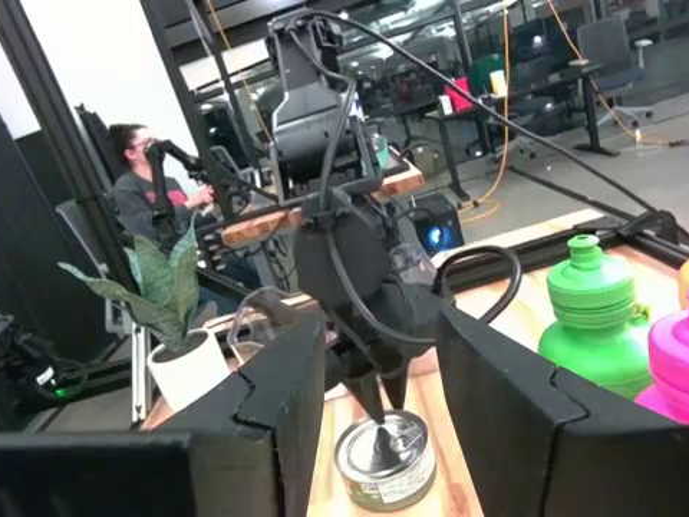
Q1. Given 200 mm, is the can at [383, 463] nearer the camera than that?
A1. No.

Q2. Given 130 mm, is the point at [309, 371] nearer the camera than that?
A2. Yes.

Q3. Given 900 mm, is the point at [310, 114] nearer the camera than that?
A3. Yes.

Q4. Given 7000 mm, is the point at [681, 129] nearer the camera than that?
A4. Yes.

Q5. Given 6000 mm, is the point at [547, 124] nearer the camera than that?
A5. Yes.

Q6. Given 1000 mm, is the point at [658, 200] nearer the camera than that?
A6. No.

